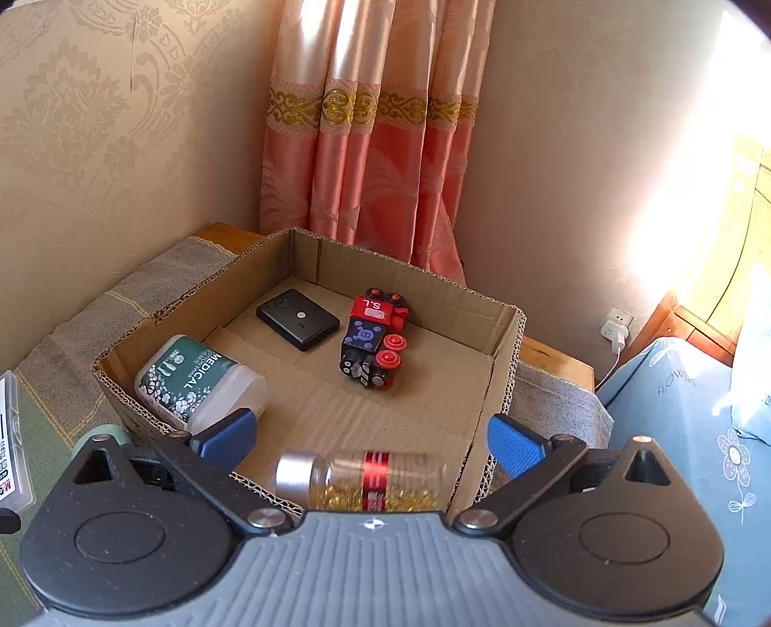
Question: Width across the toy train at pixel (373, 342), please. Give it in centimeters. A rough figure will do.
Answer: The toy train at pixel (373, 342): about 5cm.

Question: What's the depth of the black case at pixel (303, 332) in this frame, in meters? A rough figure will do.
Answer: I'd estimate 0.32m.

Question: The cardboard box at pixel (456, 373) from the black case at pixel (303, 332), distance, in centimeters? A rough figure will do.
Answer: 15cm or so.

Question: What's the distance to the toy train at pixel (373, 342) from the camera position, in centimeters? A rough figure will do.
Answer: 30cm from the camera.

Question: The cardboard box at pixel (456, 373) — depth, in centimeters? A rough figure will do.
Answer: 33cm, roughly.

